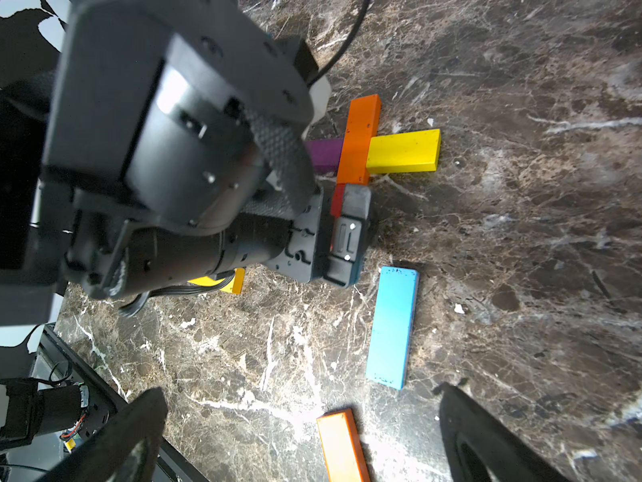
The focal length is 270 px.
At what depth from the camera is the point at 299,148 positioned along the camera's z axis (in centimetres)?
9.4

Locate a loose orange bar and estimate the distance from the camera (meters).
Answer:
[340,446], 0.217 meters

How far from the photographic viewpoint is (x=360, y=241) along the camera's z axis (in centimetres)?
19.1

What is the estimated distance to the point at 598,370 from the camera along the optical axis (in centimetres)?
17.6

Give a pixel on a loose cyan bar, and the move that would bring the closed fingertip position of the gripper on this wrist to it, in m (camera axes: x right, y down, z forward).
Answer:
(393, 325), offset (0.065, 0.010, 0.128)

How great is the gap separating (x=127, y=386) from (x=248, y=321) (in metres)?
0.262

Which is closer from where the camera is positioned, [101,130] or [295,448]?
[101,130]

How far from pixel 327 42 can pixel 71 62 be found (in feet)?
1.157

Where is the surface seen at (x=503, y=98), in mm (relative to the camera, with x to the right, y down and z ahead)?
(147, -108, 237)

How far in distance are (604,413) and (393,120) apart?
25.1cm

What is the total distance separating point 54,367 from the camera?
1.635ft

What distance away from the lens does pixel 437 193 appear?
24.3cm

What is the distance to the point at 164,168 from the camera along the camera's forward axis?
0.081 meters

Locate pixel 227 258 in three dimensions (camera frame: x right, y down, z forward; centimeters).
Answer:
(-5.4, 0.9, 14.9)

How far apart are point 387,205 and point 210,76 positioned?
0.698 feet

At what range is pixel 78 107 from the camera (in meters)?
0.067

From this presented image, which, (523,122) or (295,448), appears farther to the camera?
(295,448)

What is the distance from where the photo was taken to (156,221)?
0.308 feet

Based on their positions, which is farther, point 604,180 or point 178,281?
point 604,180
